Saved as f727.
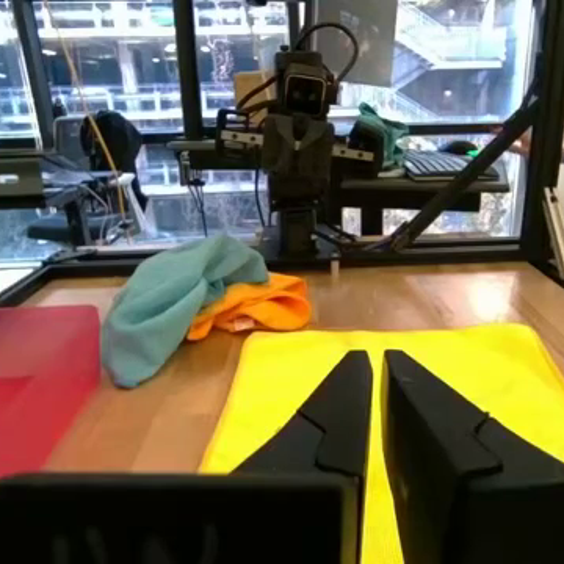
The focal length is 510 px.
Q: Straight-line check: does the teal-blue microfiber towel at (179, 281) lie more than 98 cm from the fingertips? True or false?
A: False
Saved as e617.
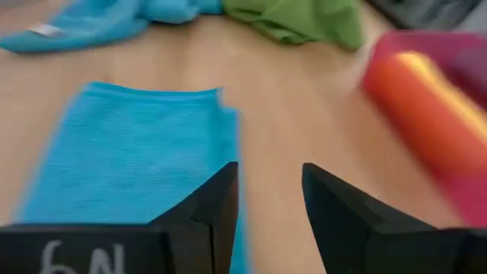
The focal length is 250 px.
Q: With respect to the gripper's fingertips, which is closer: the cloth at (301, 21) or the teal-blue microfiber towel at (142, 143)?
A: The teal-blue microfiber towel
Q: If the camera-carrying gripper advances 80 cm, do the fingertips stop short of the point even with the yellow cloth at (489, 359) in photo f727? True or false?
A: False
